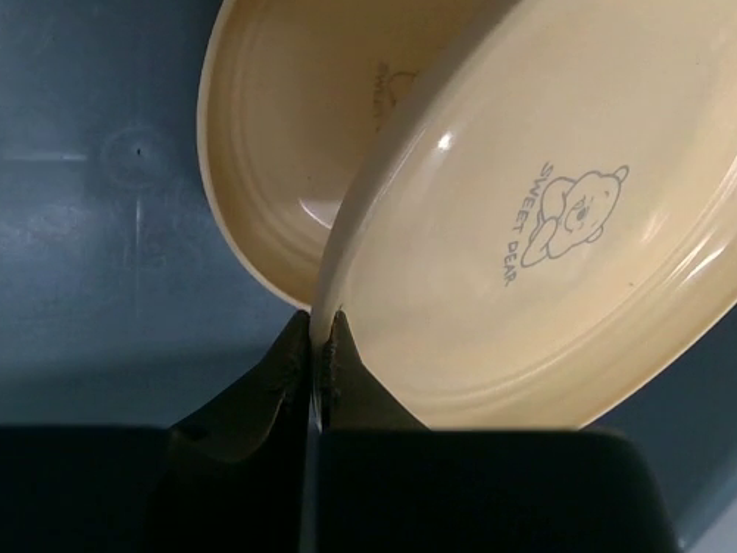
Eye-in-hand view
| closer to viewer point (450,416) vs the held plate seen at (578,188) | held plate seen at (578,188) |
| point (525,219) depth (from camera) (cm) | 16 |
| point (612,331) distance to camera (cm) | 23 |
